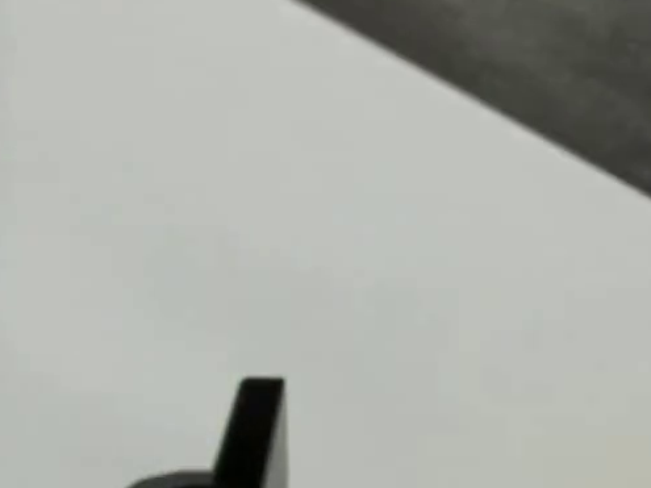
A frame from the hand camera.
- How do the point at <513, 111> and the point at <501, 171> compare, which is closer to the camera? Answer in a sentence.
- The point at <501, 171> is nearer the lens.
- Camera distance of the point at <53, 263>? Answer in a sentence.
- That's 48.8 cm.
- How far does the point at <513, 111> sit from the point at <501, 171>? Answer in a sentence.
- I get 91.9 cm.
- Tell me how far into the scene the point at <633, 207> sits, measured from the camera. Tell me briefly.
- Approximately 41.7 cm.
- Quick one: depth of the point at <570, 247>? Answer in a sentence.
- The camera is 42.5 cm from the point at <570, 247>.
